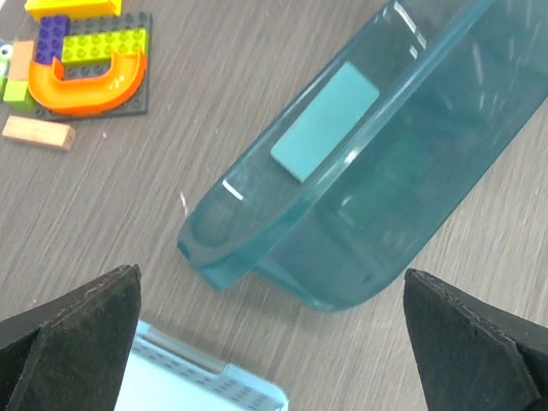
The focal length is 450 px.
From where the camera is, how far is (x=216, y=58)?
0.500m

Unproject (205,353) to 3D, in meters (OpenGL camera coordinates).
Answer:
(-0.062, -0.136, -0.404)

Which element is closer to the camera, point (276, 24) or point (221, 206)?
point (221, 206)

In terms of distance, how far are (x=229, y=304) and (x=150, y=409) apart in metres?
0.123

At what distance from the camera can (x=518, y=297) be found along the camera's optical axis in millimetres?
387

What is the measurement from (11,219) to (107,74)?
183 mm

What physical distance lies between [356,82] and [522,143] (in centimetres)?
17.2

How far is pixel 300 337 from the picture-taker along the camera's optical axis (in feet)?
1.308

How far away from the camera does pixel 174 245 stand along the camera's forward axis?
1.446 feet

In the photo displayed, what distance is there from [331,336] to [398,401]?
0.078 m

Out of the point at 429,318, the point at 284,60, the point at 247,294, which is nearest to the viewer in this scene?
the point at 429,318

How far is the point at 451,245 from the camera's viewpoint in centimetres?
40.8

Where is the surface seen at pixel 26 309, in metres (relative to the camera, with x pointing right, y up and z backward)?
(-0.246, -0.103, -0.438)

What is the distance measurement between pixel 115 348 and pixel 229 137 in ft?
1.181

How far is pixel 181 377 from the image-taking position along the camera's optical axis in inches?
12.94

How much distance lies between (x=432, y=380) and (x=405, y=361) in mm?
287

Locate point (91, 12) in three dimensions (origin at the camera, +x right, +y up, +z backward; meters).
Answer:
(-0.209, 0.219, -0.518)

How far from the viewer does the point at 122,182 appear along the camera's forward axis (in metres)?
0.467

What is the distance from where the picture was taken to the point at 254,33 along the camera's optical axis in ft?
1.655

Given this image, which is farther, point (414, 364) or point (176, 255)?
point (176, 255)

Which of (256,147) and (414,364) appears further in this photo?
(256,147)

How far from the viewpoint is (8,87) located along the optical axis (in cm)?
49.0

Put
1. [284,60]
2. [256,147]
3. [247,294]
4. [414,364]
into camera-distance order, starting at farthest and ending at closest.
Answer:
[284,60]
[256,147]
[247,294]
[414,364]
